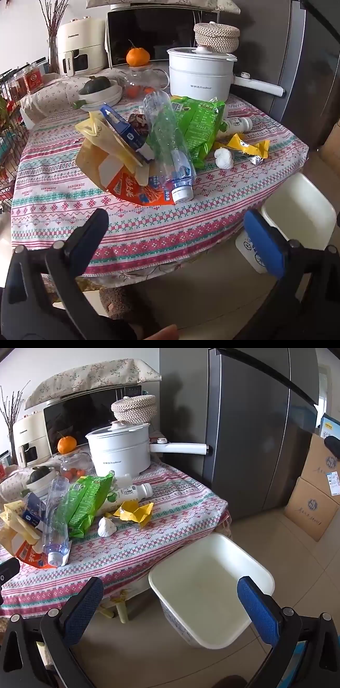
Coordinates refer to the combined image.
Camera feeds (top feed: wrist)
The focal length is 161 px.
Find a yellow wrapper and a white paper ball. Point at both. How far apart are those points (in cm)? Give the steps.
Yellow wrapper: at (248, 147), depth ≈ 30.7 cm
White paper ball: at (223, 158), depth ≈ 31.1 cm
Gap in the image plane ≈ 6.0 cm
Depth gap = 31.1 - 30.7 = 0.4 cm
Straight-line distance = √(gap in the image plane² + depth gap²) = √(6.0² + 0.4²) = 6.0 cm
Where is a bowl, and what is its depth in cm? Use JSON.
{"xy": [101, 94], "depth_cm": 44.8}
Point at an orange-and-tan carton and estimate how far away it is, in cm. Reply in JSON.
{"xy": [120, 180], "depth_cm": 24.5}
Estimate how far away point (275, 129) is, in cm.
42.9
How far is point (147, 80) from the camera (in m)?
0.520
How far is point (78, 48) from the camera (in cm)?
45.8
